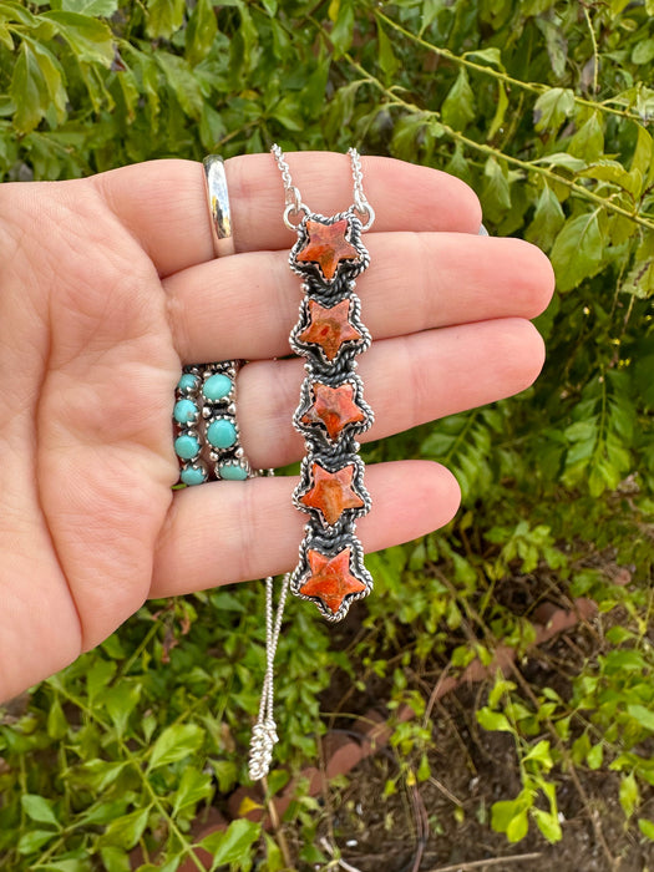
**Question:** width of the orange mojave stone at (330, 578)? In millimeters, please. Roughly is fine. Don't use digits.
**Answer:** eleven millimetres

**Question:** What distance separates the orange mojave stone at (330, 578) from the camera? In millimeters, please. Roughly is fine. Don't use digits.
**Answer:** two hundred eleven millimetres

